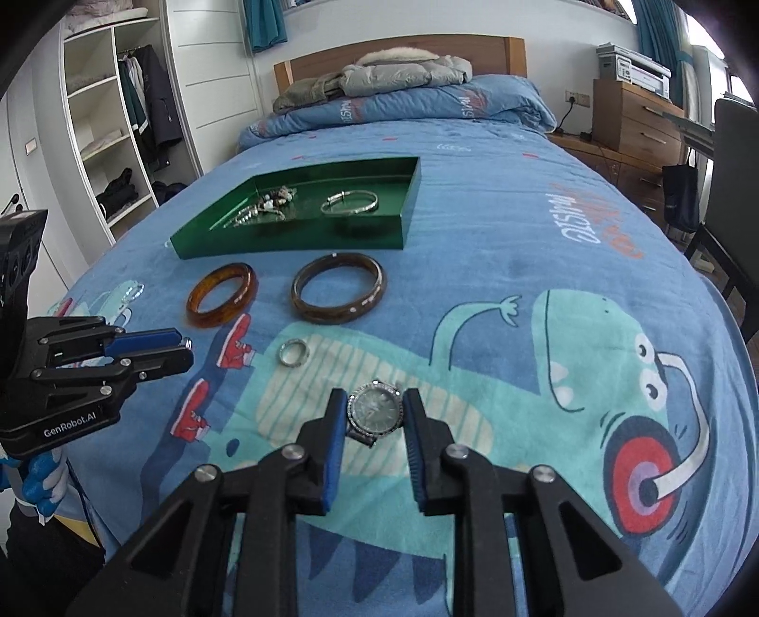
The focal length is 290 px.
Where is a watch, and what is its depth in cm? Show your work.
Location: (375, 406)
Endpoints: (356, 389), (388, 434)
Span in pixels = sqrt((388 - 356)^2 + (434 - 389)^2) = 55 px
Physical span: about 2.2 cm
Distance from the camera = focal length * physical span / span in pixels = 290 * 2.2 / 55 = 11.6 cm
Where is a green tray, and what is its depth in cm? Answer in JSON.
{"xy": [393, 178], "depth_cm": 40.1}
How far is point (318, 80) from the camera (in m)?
1.075
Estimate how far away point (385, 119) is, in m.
1.077
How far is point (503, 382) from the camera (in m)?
0.150
